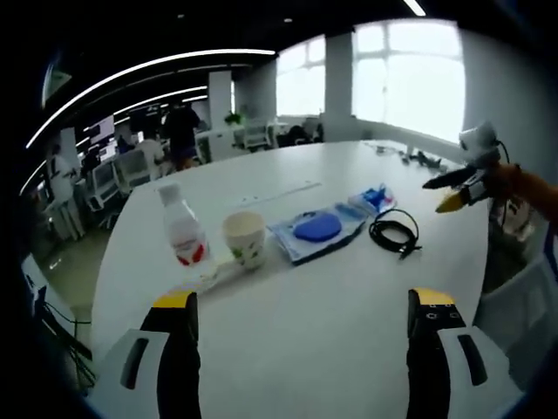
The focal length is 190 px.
### Quick one: point (234,127) or point (217,305), which is farther out from the camera?
Point (234,127).

### Where in the image do you see a white table, and how far from the camera (in metres)?
(304,349), 0.19m

